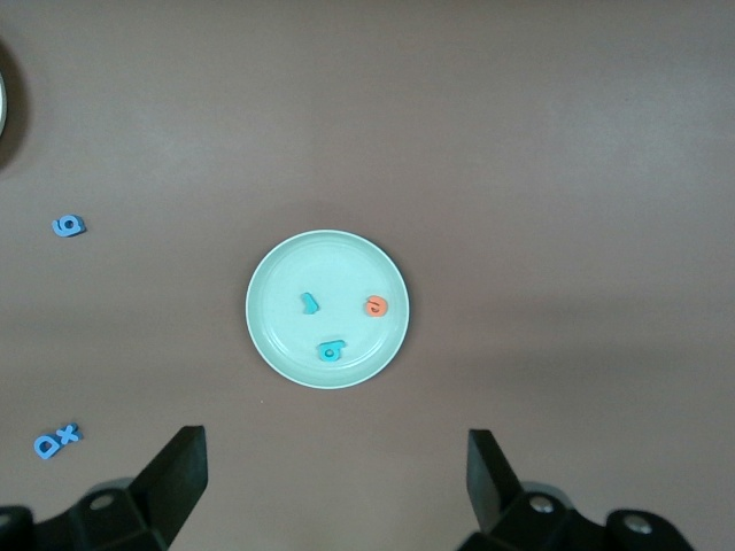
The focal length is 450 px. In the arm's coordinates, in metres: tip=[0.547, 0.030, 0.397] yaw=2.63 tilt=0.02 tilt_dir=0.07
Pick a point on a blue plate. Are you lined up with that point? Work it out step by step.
Blue plate: at (327, 295)
Going straight down, the gripper lands at: (364, 284)
Offset right in the image ≈ -0.046 m
Offset up in the image ≈ -0.013 m
Image right, in the arm's axes = (cos(yaw), sin(yaw)) = (cos(2.63), sin(2.63)) = (-0.872, 0.490)
Image up, in the arm's axes = (-sin(yaw), cos(yaw)) = (-0.490, -0.872)
Move = offset right × image right + offset up × image up = -0.046 × (-0.872, 0.490) + (-0.013) × (-0.490, -0.872) = (0.046, -0.011) m
New position = tip + move = (0.547, 0.030) + (0.046, -0.011) = (0.593, 0.019) m
Length of the move = √(0.046² + (-0.011)²) = 0.047 m
Lined up (within 0.02 m)? 0.047 ≥ 0.02, so no
